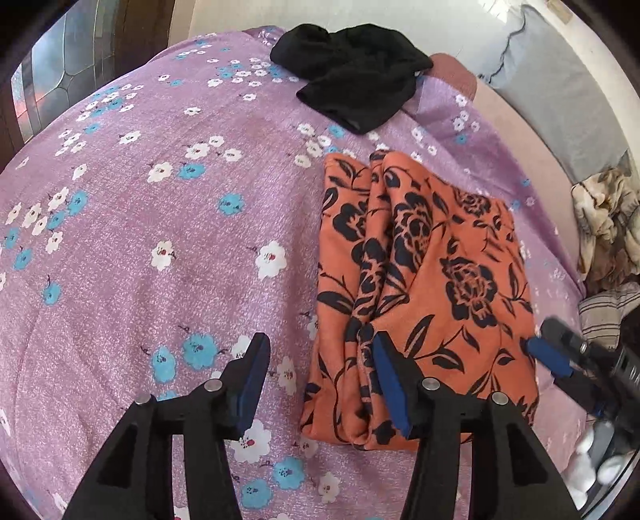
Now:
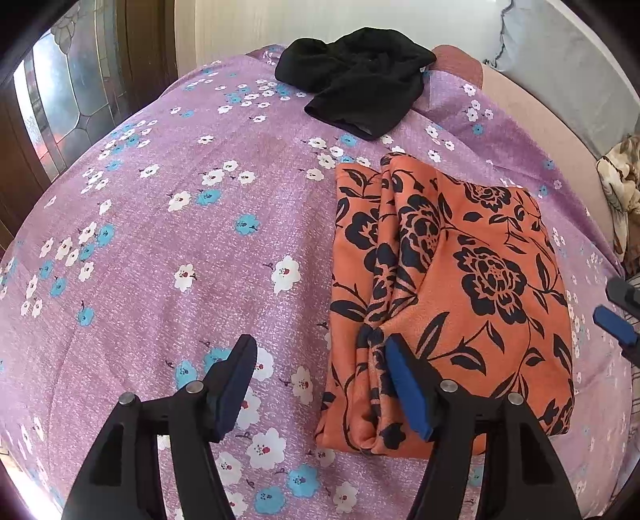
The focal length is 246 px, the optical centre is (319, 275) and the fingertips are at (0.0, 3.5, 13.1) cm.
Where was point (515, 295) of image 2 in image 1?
[486, 302]
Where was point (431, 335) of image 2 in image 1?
[419, 335]
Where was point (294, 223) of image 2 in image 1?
[281, 208]
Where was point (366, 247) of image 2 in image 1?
[353, 240]
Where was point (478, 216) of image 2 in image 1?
[462, 220]
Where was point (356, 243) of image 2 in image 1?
[344, 234]
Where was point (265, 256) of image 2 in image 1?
[249, 239]
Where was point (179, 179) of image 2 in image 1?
[162, 149]
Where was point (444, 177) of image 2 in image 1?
[435, 179]
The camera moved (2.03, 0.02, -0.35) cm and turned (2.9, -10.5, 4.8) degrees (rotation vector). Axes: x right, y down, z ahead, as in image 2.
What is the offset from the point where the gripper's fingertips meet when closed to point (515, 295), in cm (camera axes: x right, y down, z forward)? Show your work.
In image 1: (486, 302)
Lens distortion: too large to triangulate
Depth ~ 13.7 cm
Right of the camera ~ 14.3 cm
Down from the camera ~ 1.5 cm
Offset = (right, down, depth) - fingertips = (14.3, 1.5, 13.7) - (0.0, 3.5, 13.1) = (14.3, -2.0, 0.6) cm
Between the fingers? no
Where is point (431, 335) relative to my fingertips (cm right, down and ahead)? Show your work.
In image 1: (419, 335)
Lens distortion: small
Corrected for the turn = (419, 335) rotated by (-2.9, 10.5, -4.8) degrees = (484, 344)
Parallax in x = 484 - 431 = 53 px
Pixels from centre = 484 - 319 = 165 px
Depth = (focal length * move right - pixels from centre * move ahead) / parallax = (246 * 2.03 - 165 * (-0.35)) / 53 = (499.38 - (-57.75)) / 53 = 557.13 / 53 = 10.5 cm
Right of the camera ~ 5.3 cm
Down from the camera ~ 2.8 cm
Offset = (right, down, depth) - fingertips = (5.3, 2.8, 10.5) - (0.0, 3.5, 13.1) = (5.3, -0.7, -2.6) cm
Between the fingers? no
